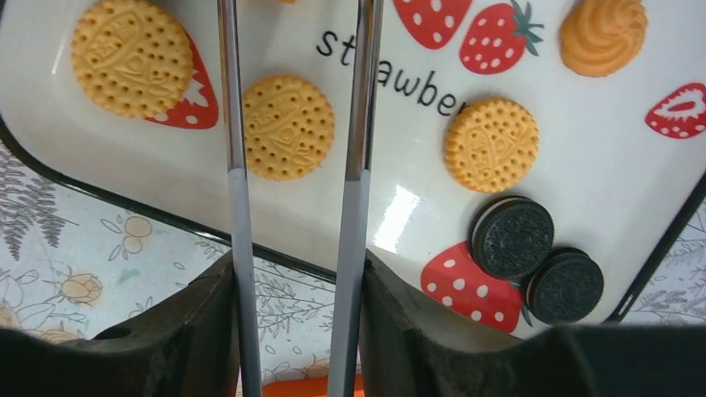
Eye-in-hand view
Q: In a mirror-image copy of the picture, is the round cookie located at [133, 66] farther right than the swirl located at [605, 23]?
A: yes
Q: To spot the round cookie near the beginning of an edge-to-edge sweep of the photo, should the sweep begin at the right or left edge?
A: left
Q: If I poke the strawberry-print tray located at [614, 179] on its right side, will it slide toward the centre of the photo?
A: yes
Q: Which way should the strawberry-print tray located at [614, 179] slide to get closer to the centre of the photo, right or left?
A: left
